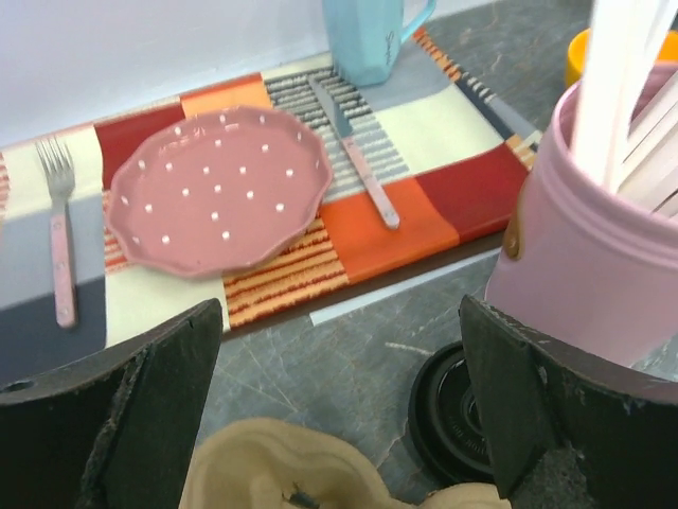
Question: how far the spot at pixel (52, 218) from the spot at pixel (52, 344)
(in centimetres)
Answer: 12.8 centimetres

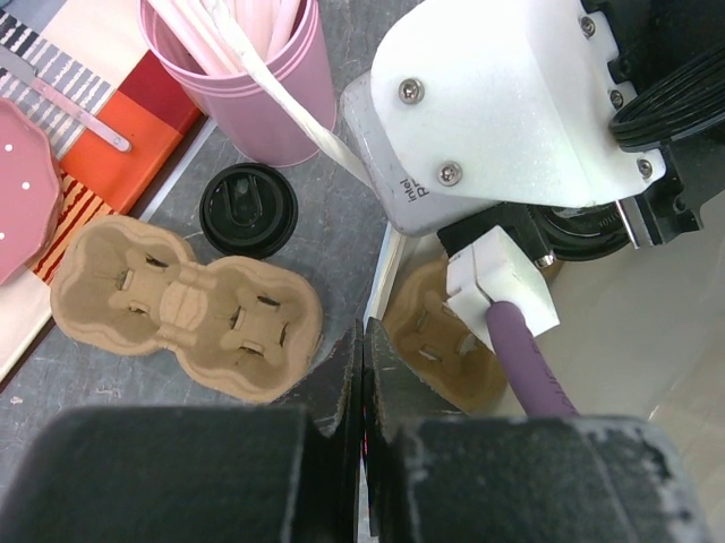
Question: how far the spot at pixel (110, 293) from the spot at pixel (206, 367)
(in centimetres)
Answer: 12.0 centimetres

